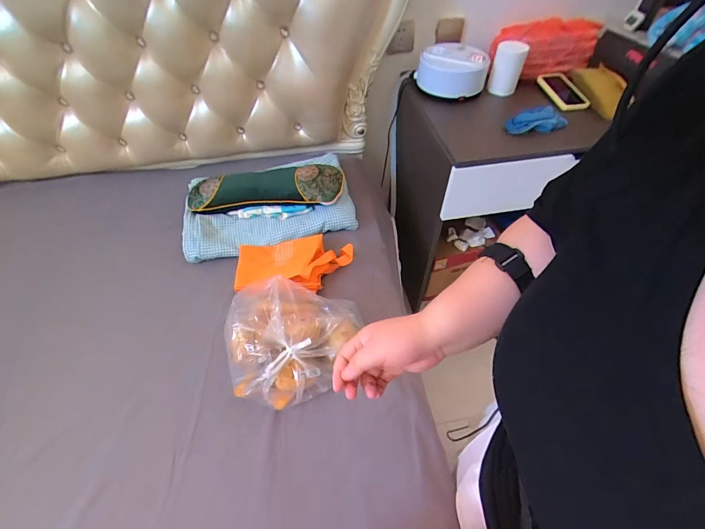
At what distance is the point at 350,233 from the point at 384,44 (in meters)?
0.581

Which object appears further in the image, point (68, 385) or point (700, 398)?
point (68, 385)

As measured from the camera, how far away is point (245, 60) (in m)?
0.892

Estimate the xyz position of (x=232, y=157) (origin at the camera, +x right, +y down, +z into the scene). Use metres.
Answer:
(-0.392, -0.348, 1.140)

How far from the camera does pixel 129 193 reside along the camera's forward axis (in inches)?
44.66

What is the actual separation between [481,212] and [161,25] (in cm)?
94.0

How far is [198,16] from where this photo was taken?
2.620 feet

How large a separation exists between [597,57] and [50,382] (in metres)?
1.739

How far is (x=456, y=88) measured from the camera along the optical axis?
104.7 cm

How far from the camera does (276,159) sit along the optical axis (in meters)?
1.194

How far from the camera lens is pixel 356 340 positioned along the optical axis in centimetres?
38.6

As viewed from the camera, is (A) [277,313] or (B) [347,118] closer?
(A) [277,313]

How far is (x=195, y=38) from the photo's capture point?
83.9 centimetres

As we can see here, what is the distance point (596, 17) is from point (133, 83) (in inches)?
54.21

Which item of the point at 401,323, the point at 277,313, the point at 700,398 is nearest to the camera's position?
the point at 700,398

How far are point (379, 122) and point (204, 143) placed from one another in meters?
0.604

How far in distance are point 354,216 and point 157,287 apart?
0.617m

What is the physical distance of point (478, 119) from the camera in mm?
1123

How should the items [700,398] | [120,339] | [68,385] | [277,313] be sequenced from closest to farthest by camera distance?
[700,398] → [277,313] → [68,385] → [120,339]

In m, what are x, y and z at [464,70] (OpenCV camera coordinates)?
(0.325, -0.565, 1.016)

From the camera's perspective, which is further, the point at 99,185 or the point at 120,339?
the point at 99,185

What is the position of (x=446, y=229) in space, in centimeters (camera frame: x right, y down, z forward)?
(36.7, -13.6, 137.1)

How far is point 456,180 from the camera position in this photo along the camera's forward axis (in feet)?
2.988
